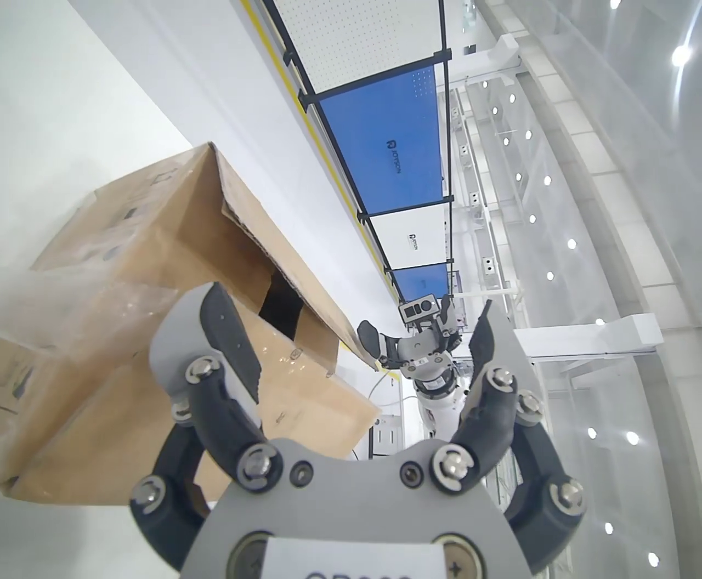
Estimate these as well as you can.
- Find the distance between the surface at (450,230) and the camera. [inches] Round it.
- approx. 138 in
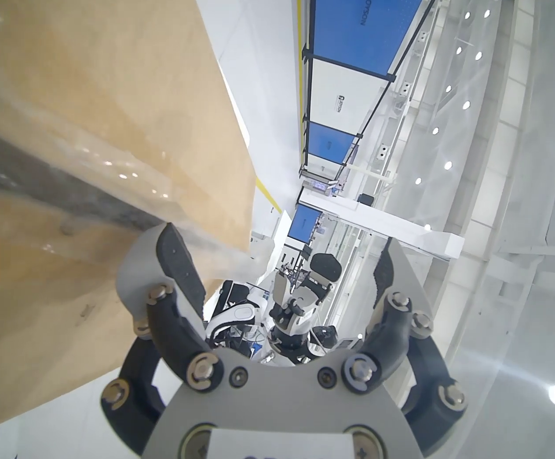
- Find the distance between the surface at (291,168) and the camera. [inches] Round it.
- approx. 189 in
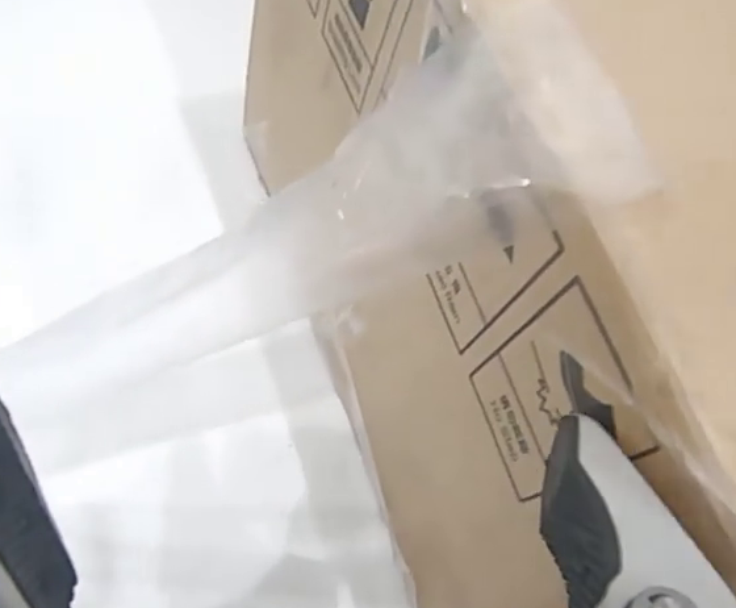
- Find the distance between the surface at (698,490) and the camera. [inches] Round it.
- approx. 4 in
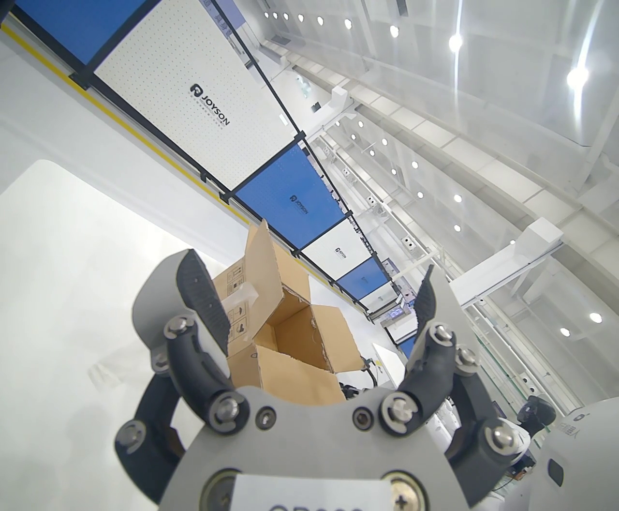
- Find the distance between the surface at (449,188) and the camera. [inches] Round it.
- approx. 337 in
